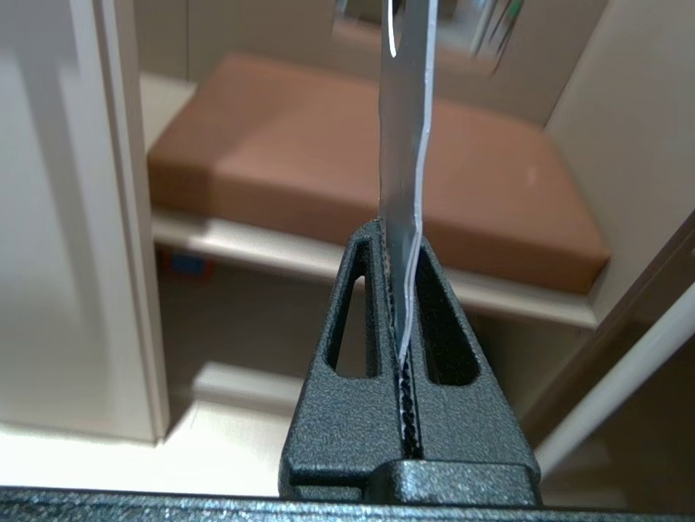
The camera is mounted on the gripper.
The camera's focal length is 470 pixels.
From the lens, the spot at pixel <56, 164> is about 46.2 centimeters away.
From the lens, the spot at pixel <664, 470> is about 105.0 centimeters away.
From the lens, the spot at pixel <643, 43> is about 72.0 centimeters away.
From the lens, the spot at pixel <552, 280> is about 70.5 centimeters away.
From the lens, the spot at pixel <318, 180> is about 65.1 centimeters away.
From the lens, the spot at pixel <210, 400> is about 89.1 centimeters away.
